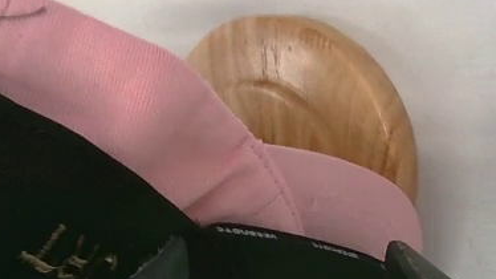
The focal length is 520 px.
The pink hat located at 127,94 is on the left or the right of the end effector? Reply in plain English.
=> To reach the pink hat located at 127,94, the hand has to go left.
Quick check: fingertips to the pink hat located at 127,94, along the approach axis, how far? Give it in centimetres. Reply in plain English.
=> In the gripper's forward direction, the gap from the tips to the pink hat located at 127,94 measures 3.5 centimetres.
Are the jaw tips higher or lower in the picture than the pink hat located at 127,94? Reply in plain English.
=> The jaw tips are lower in the picture.
